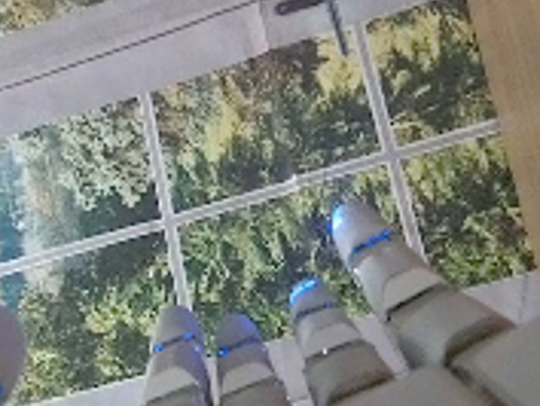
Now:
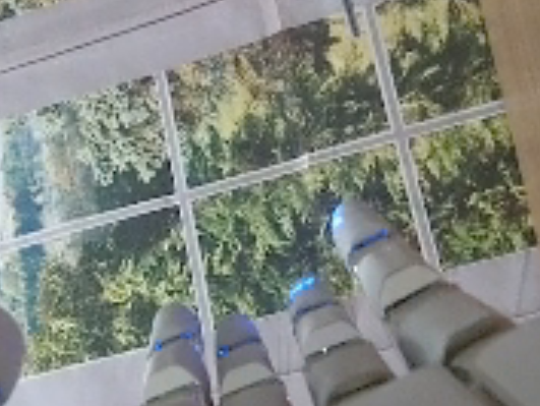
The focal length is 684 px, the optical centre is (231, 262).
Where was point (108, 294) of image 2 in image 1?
[91, 324]
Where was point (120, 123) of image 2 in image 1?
[104, 146]
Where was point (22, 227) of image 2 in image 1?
[3, 254]
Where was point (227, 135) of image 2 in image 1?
[213, 158]
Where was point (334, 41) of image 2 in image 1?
[322, 60]
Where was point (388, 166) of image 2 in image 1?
[380, 188]
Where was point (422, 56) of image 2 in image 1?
[414, 75]
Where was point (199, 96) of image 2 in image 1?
[185, 117]
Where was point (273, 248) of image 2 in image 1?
[261, 274]
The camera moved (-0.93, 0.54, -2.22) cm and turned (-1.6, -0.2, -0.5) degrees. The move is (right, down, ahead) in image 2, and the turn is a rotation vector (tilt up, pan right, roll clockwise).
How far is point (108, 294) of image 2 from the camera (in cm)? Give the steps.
Same point in image 1: (91, 324)
Lens distortion: small
Corrected for the turn = (91, 324) rotated by (1.6, 0.2, 0.5) degrees = (93, 304)
Disparity in x = 93 - 108 = -15 px
Pixels from centre = 93 - 231 = -138 px
Depth = (focal length · move right - pixels from centre · move ahead) / disparity = (684 · (-0.93) - (-138) · (-2.22)) / (-15) = (-636.12 - 306.36) / (-15) = -942.48 / (-15) = 62.8 cm
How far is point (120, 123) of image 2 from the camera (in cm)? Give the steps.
Same point in image 1: (104, 146)
Lens distortion: small, but non-square pixels can throw off triangulation
Depth by eye ≈ 65.0 cm
